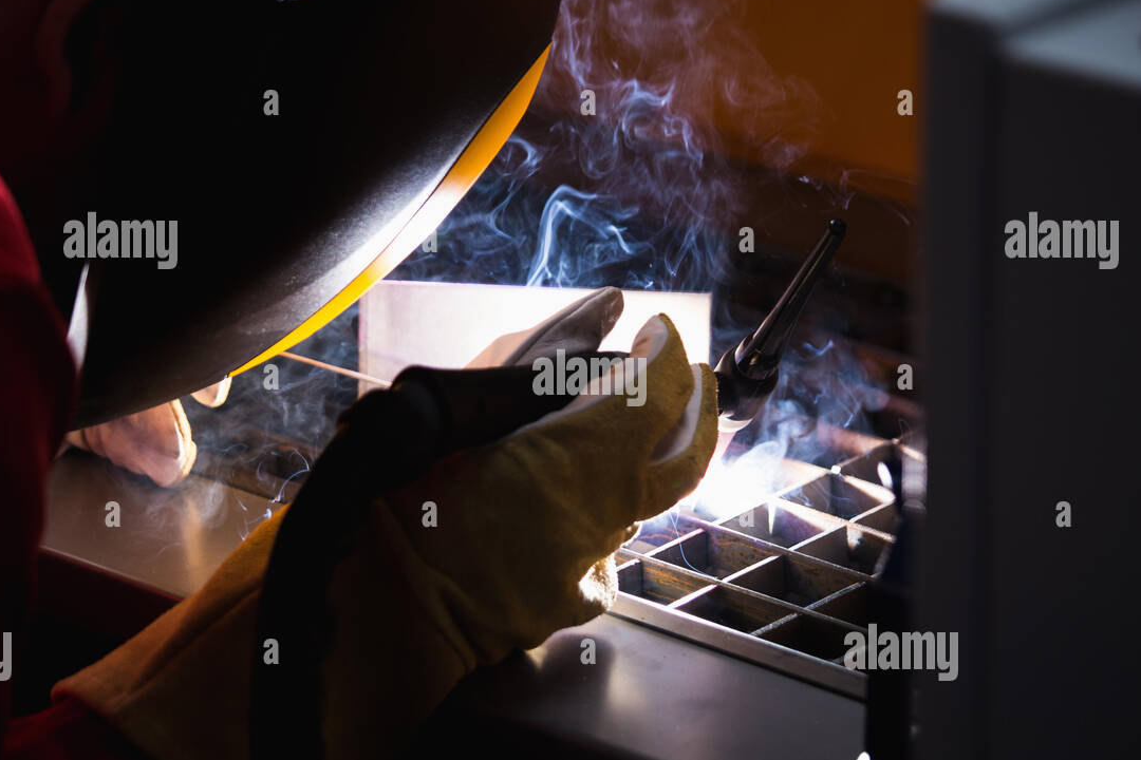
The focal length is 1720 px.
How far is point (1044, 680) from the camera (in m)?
0.622
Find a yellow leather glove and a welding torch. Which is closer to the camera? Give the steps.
Yellow leather glove: pixel (428, 576), depth ≈ 86.2 cm
Welding torch: pixel (771, 339), depth ≈ 99.9 cm
Comparison: 86.2 < 99.9
Closer to the camera: yellow leather glove
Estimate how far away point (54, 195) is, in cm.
87.0
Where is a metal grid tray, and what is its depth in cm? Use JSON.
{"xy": [773, 567], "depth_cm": 105.4}
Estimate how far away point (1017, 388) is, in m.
0.603
